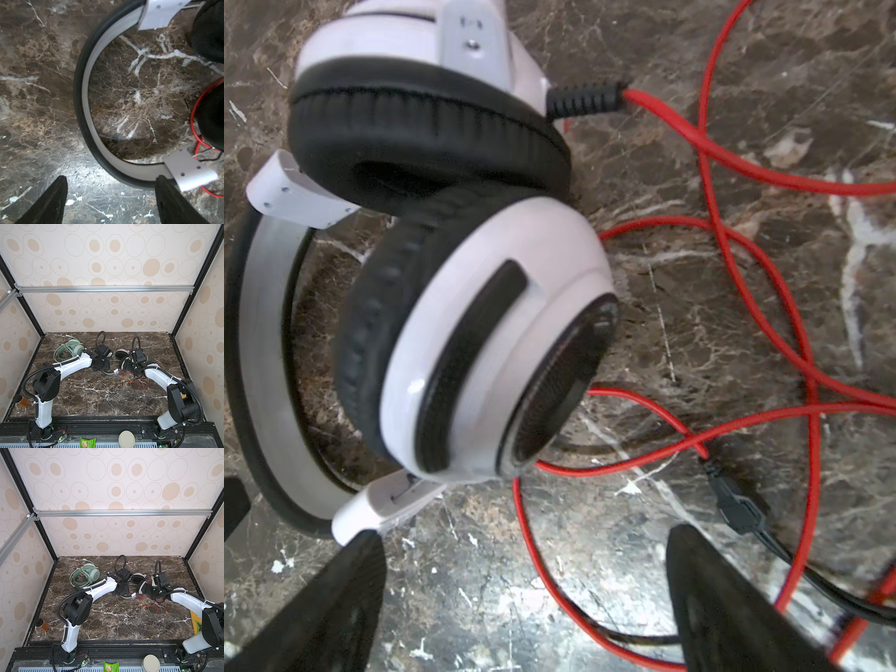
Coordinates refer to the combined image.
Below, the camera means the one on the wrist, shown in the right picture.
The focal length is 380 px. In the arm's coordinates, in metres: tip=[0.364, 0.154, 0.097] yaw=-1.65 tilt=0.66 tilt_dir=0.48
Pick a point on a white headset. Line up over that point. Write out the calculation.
White headset: pixel (501, 303)
Going straight down, the gripper lands at: (588, 469)
Offset right in the image: about -0.003 m
Offset up in the image: about 0.057 m
Image right, in the arm's axes = (cos(yaw), sin(yaw)) = (cos(-1.65), sin(-1.65)) = (-0.079, -0.997)
Image up, in the arm's axes = (-sin(yaw), cos(yaw)) = (0.997, -0.079)
Move = offset right * image right + offset up * image up = -0.003 * (-0.079, -0.997) + 0.057 * (0.997, -0.079) = (0.057, -0.002) m
Goal = tip + move = (0.364, 0.154) + (0.057, -0.002) = (0.421, 0.152) m
Length of the move = sqrt(0.057^2 + (-0.002)^2) = 0.057 m
Lined up already (within 0.02 m)? 0.057 >= 0.02, so no
